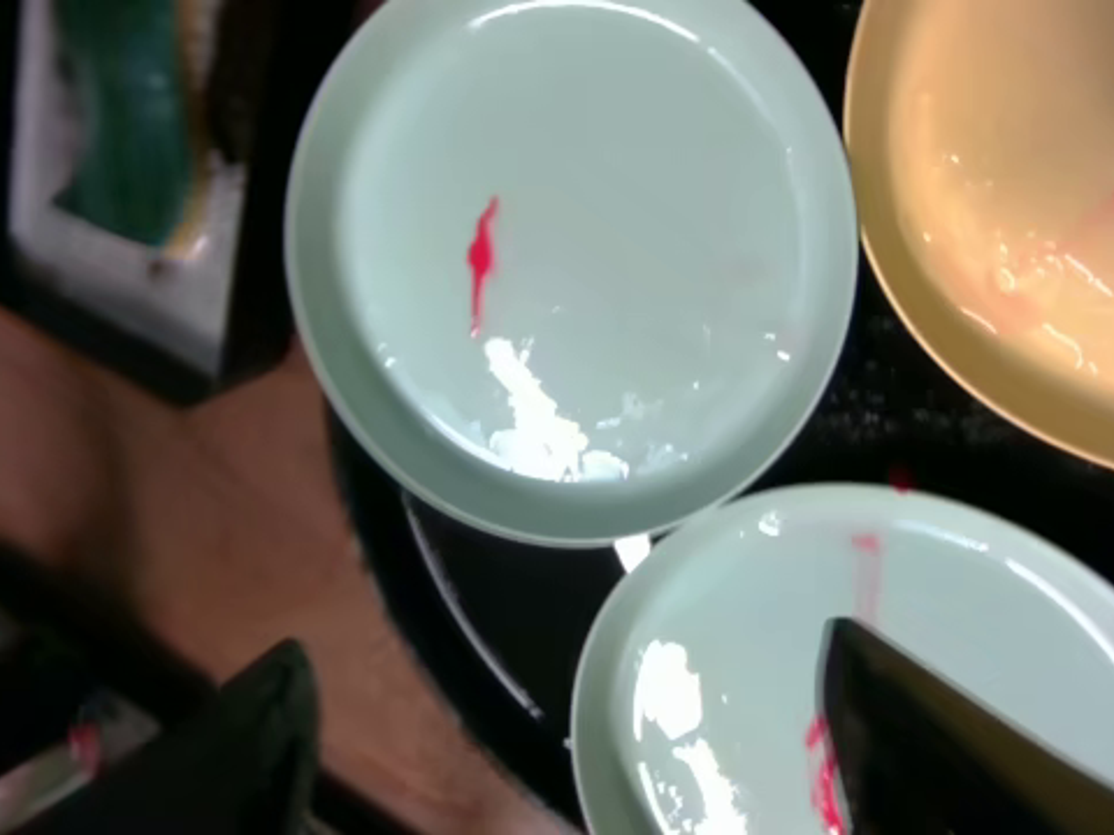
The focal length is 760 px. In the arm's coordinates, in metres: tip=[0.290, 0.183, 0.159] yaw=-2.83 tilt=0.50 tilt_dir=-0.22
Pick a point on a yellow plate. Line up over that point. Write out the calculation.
Yellow plate: pixel (1073, 126)
Spot straight below the gripper: (761, 447)
Offset right in the picture ≈ 0.071 m
Offset up in the picture ≈ 0.089 m
Picture right, in the arm's axes = (cos(yaw), sin(yaw)) = (cos(-2.83), sin(-2.83)) = (-0.952, -0.307)
Picture up, in the arm's axes = (-sin(yaw), cos(yaw)) = (0.307, -0.952)
Move = offset right × picture right + offset up × picture up = 0.071 × (-0.952, -0.307) + 0.089 × (0.307, -0.952) = (-0.040, -0.107) m
Goal = tip + move = (0.290, 0.183) + (-0.040, -0.107) = (0.250, 0.076) m
Distance to move = √((-0.040)² + (-0.107)²) = 0.114 m
Lined up before the move (within 0.02 m)? 0.114 ≥ 0.02, so no
